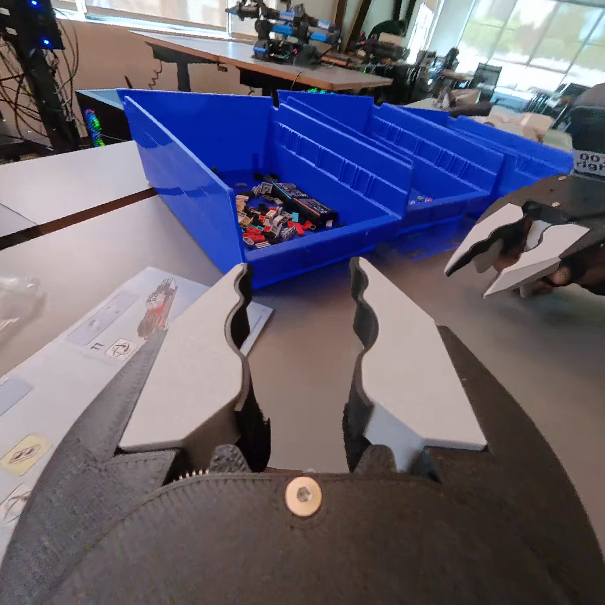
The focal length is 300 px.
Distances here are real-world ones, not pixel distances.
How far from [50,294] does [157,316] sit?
87mm

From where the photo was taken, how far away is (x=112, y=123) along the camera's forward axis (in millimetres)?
1553

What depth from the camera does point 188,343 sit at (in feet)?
0.289

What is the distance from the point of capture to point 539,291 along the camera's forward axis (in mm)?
359

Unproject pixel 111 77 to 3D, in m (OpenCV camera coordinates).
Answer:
(-1.459, -1.725, 2.229)

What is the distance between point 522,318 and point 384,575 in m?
0.354

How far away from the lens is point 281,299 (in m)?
0.279

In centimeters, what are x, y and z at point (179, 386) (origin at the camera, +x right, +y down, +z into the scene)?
(-3.1, 2.1, 7.5)

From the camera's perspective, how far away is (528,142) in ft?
1.800

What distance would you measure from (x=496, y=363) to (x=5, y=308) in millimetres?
396

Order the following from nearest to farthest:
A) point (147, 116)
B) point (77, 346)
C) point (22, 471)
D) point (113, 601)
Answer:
point (113, 601) → point (22, 471) → point (77, 346) → point (147, 116)

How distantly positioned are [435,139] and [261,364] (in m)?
0.482

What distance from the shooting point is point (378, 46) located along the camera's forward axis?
3292 mm

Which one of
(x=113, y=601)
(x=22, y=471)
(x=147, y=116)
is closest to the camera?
(x=113, y=601)

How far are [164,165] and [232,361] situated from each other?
30.5 centimetres

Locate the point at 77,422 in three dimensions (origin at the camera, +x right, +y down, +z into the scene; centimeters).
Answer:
(-5.1, 2.7, 6.7)

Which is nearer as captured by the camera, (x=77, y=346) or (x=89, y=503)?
(x=89, y=503)

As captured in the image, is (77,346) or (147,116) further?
(147,116)

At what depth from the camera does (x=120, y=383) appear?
7.6cm

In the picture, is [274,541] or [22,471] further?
[22,471]

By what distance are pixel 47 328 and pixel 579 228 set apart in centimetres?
43.5

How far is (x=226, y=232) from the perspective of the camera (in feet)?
0.762

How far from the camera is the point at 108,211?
33.9 centimetres
